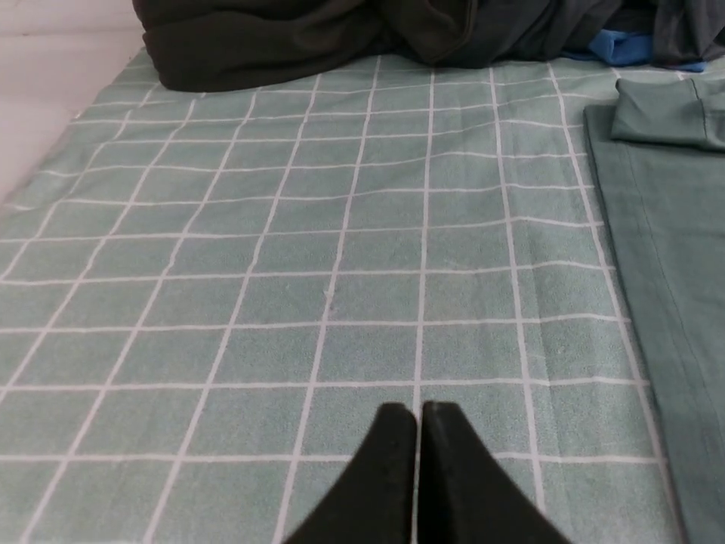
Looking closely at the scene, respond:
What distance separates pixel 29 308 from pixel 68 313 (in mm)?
23

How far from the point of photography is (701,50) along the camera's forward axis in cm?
51.1

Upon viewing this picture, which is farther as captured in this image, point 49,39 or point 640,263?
point 49,39

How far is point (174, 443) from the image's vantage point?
11.28 inches

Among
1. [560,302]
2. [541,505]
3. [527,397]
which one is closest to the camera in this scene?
[541,505]

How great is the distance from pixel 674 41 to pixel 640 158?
0.507 ft

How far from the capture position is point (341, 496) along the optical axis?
0.08m

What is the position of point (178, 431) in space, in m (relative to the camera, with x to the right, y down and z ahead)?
(-0.077, 0.067, 0.291)

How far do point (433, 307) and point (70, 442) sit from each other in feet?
0.56

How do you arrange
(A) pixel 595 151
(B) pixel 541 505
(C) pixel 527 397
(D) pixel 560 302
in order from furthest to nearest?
(A) pixel 595 151 → (D) pixel 560 302 → (C) pixel 527 397 → (B) pixel 541 505

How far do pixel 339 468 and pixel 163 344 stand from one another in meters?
0.12

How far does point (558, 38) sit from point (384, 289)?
311 millimetres

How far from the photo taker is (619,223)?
37.2cm

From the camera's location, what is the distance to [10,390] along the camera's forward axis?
321 millimetres

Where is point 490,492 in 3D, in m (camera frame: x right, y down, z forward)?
(0.016, 0.027, 0.084)

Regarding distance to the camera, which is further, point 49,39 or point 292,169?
point 49,39

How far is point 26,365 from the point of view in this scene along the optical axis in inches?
13.14

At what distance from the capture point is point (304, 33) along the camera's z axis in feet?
1.83

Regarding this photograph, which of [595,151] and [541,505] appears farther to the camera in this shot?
[595,151]

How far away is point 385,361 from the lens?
1.015ft

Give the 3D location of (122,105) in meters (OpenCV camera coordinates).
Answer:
(-0.193, -0.134, 0.568)

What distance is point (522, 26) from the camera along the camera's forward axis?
0.54m

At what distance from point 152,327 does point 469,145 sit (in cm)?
23.8
